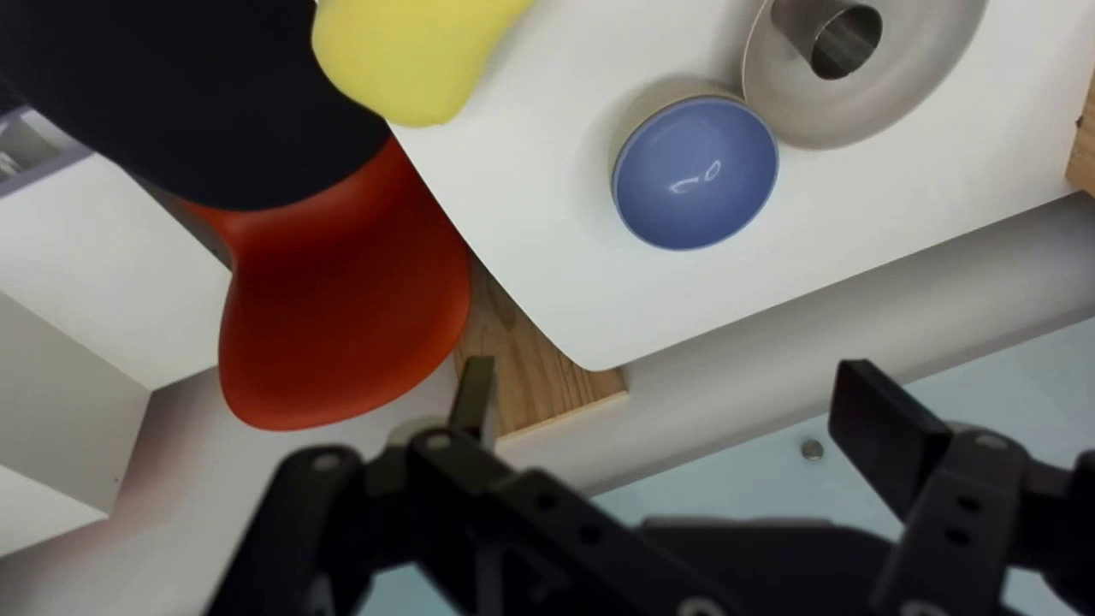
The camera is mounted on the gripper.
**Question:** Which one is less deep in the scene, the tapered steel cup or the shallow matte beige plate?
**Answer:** The tapered steel cup

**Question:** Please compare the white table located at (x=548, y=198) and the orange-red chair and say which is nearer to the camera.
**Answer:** The white table

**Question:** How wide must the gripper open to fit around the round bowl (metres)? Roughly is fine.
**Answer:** 0.15 m

